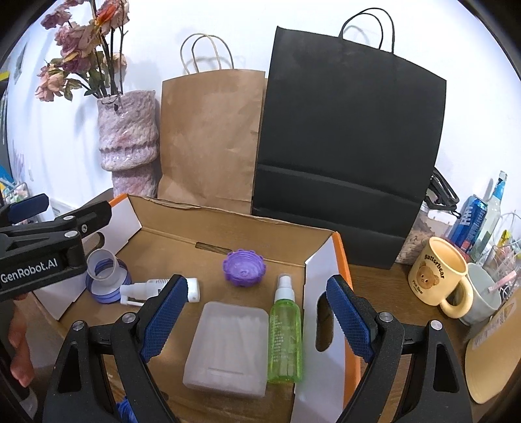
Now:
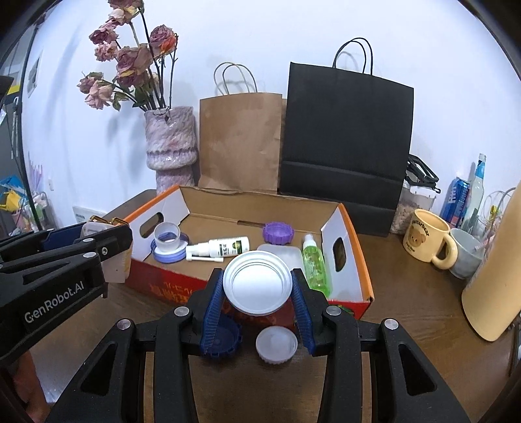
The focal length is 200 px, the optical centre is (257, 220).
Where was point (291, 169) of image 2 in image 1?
[270, 177]
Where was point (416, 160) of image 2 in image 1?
[434, 172]
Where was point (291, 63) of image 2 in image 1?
[278, 28]
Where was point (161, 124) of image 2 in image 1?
[111, 115]
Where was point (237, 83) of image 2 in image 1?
[210, 60]
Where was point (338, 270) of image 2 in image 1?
[319, 349]
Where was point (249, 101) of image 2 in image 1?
[220, 81]
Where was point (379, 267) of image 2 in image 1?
hidden
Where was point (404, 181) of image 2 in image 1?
[423, 202]
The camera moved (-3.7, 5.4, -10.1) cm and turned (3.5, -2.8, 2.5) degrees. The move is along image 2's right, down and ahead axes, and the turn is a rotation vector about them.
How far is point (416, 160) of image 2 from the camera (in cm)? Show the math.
Same point in image 1: (434, 172)
Lens distortion: too large to triangulate
Depth ≈ 34.7 cm
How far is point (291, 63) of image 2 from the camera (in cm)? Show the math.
Same point in image 1: (278, 28)
Lens distortion: too large to triangulate
Depth ≈ 27.7 cm
